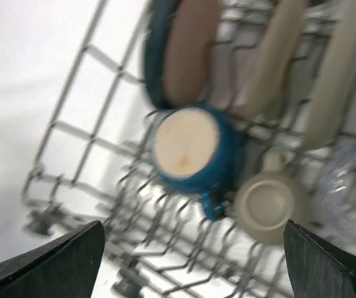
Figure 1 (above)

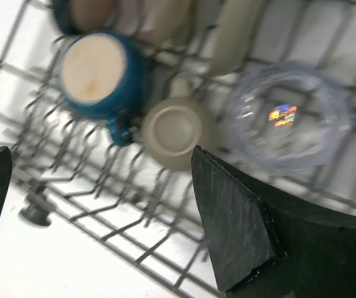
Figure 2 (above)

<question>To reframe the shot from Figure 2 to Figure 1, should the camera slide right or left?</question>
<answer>Left</answer>
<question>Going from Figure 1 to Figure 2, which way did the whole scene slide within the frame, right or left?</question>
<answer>Left</answer>
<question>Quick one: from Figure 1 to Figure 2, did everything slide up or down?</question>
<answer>Up</answer>
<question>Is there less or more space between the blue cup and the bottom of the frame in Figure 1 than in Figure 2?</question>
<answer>Less</answer>
